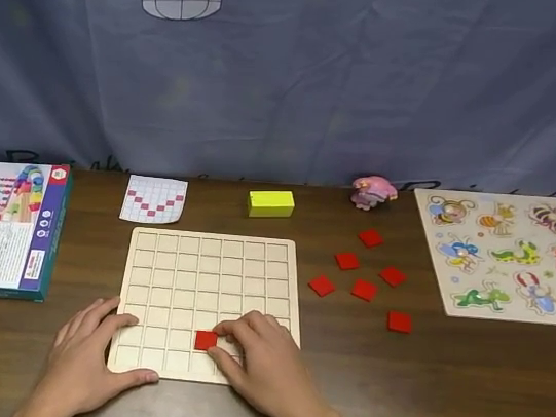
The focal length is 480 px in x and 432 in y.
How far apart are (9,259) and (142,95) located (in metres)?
0.281

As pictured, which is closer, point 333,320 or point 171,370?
point 171,370

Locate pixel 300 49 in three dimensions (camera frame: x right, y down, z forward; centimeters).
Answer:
(2.0, -18.7, 54.3)

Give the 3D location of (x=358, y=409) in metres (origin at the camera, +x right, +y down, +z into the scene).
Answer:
(0.089, 0.251, 0.568)

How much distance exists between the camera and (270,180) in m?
0.754

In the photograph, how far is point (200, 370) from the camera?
55.0 centimetres

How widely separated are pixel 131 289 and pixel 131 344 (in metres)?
0.080

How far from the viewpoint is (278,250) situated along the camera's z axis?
0.672 metres

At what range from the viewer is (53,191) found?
63.3cm

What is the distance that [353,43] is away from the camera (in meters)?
0.541

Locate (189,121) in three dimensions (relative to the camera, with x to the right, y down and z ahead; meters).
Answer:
(-0.114, -0.126, 0.626)

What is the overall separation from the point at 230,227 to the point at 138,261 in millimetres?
141

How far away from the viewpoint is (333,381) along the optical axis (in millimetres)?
582

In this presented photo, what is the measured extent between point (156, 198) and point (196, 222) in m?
0.077

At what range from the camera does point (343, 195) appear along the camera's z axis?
2.497 ft

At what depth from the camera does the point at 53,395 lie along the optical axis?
435 mm

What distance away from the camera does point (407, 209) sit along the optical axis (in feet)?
2.512

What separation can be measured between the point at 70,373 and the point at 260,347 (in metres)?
0.202

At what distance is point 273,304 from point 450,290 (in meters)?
0.231
